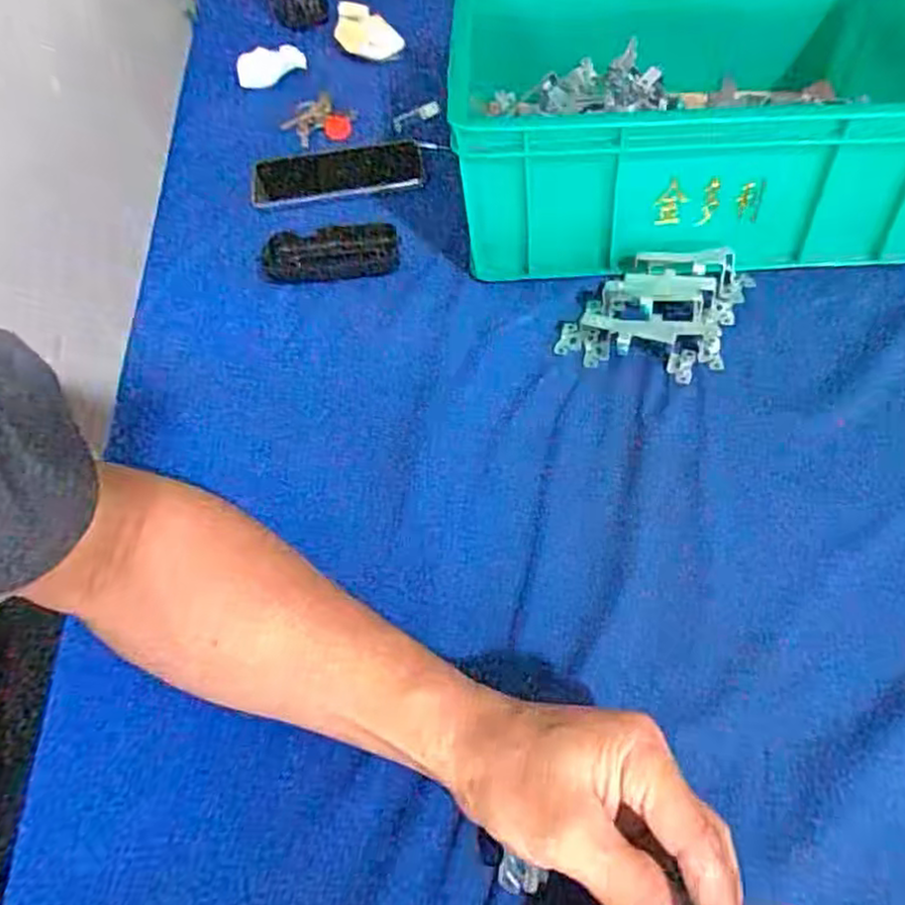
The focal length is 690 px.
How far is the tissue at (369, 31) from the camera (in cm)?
83.5
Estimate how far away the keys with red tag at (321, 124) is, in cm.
73.7
